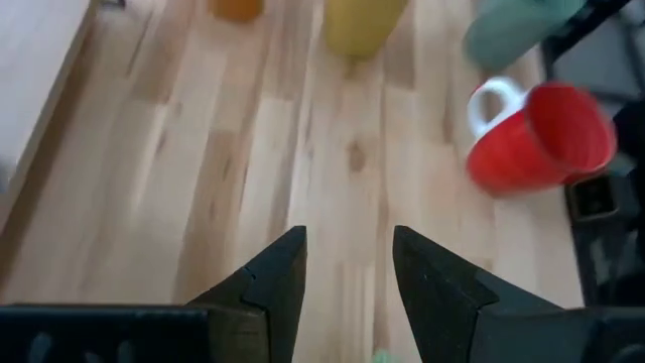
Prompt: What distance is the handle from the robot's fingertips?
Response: 0.267m

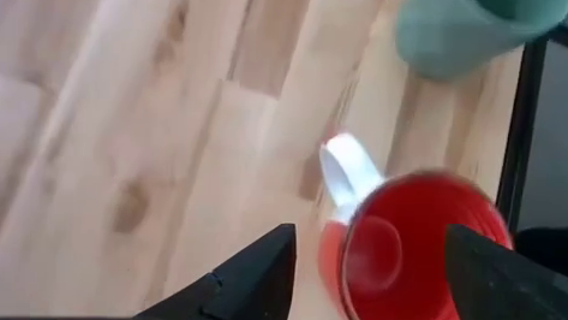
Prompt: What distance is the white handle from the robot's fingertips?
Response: 0.085m

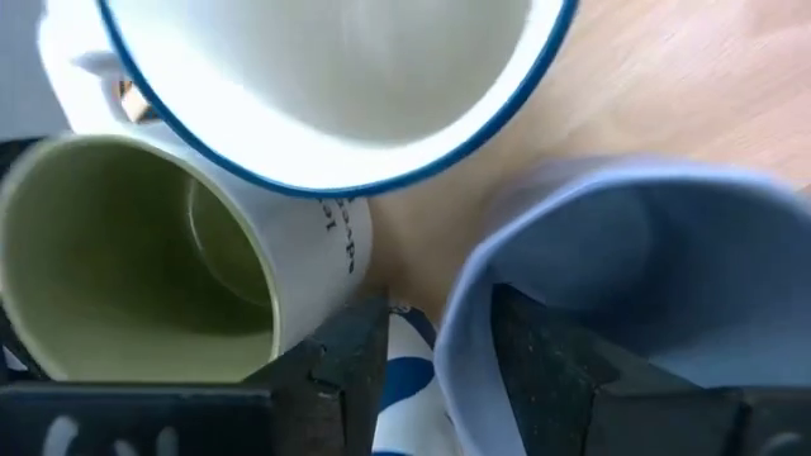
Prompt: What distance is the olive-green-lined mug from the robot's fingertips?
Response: 0.129m

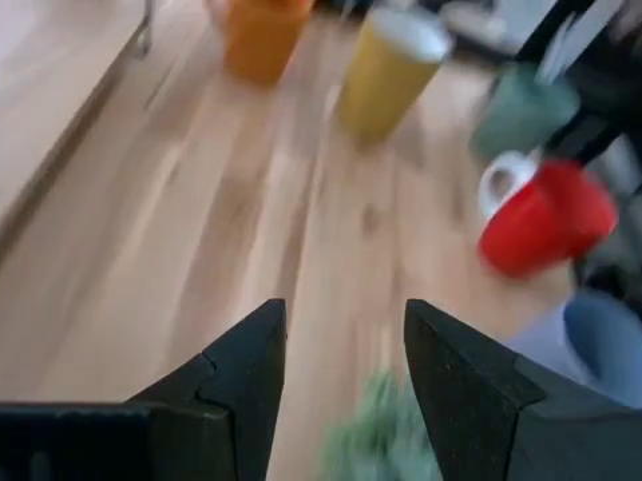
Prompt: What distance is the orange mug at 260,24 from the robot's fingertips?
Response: 0.405m

